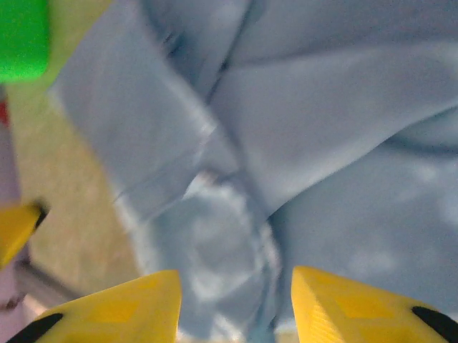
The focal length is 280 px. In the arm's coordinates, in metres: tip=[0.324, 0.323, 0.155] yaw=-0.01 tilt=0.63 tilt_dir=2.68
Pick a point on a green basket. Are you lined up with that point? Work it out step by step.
Green basket: at (24, 28)
Spot straight below the gripper: (333, 196)
Error right in the image ≈ -0.355 m
Error up in the image ≈ 0.172 m
Image right, in the arm's axes = (cos(yaw), sin(yaw)) = (cos(-0.01), sin(-0.01)) = (1.000, -0.010)
Image up, in the arm's axes = (-sin(yaw), cos(yaw)) = (0.010, 1.000)
Move = error right × image right + error up × image up = -0.355 × (1.000, -0.010) + 0.172 × (0.010, 1.000) = (-0.353, 0.176) m
Target = tip + move = (0.324, 0.323) + (-0.353, 0.176) = (-0.029, 0.499) m
Distance to move = √((-0.353)² + 0.176²) = 0.394 m
Lined up (within 0.02 m)? 0.394 ≥ 0.02, so no
